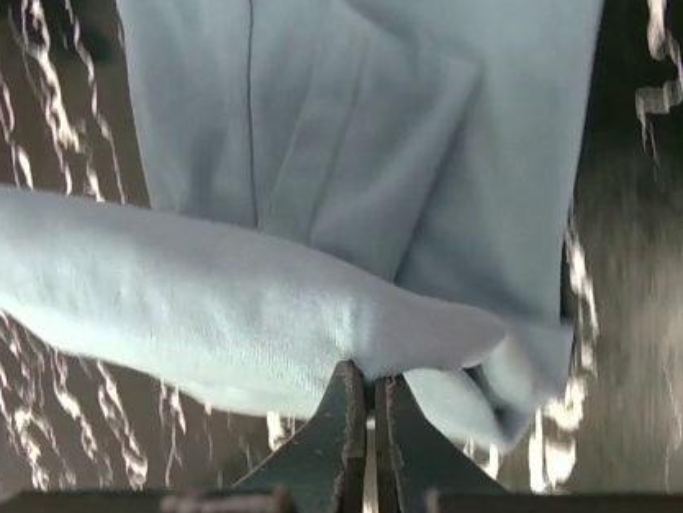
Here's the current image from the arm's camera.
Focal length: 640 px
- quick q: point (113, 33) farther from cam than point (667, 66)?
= yes
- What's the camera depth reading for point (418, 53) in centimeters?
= 28.4
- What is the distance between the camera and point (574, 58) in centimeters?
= 25.4
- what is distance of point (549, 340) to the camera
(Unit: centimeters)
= 28.1
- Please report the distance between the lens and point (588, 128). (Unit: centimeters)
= 25.8
